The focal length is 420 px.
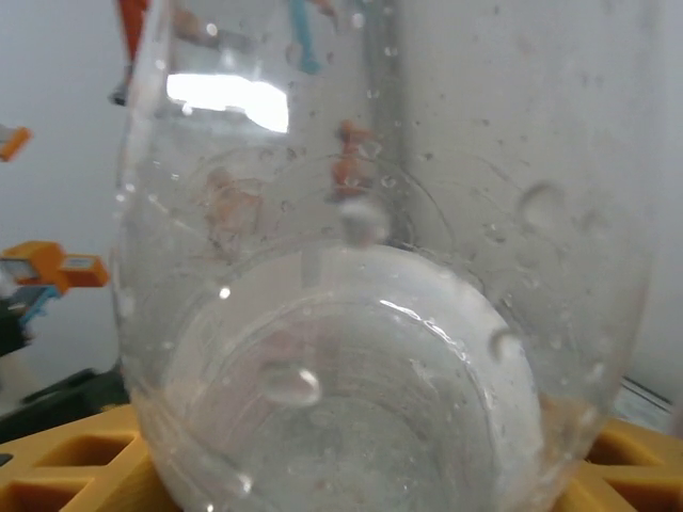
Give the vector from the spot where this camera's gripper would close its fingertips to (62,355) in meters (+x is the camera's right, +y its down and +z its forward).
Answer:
(-0.471, 0.135, 0.605)

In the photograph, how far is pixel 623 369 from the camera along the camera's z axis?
0.653 m

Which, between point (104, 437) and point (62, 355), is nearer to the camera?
point (104, 437)

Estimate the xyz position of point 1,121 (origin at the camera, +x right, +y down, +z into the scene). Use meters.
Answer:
(-0.450, -0.177, 0.550)

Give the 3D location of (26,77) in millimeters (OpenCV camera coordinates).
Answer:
(-415, -234, 547)

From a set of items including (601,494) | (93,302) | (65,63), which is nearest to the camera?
(601,494)

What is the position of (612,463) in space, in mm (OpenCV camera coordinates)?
(46, 36, 71)

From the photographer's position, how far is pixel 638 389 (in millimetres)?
643

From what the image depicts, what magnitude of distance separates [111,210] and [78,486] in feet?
2.282

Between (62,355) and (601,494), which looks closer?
(601,494)

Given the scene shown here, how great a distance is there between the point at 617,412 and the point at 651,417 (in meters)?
0.042

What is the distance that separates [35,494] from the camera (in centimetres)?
5.9

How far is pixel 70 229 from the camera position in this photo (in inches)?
25.14

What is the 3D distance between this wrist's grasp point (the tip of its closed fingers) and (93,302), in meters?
0.732

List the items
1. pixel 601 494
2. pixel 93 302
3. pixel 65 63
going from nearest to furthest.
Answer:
pixel 601 494 → pixel 65 63 → pixel 93 302

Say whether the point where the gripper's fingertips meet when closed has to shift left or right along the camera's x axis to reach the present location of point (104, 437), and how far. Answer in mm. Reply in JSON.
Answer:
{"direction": "left", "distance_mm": 41}

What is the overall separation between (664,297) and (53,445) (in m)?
0.719

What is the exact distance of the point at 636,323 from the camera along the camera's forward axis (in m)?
0.630

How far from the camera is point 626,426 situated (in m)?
0.072

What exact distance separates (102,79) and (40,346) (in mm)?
432

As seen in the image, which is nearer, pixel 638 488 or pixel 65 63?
pixel 638 488

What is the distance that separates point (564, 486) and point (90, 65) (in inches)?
27.96

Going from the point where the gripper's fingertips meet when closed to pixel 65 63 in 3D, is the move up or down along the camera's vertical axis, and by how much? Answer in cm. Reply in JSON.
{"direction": "up", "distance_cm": 29.4}

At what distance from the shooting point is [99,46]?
1.896 ft

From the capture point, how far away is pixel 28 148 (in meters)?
0.574

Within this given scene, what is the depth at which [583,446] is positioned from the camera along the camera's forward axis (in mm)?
72
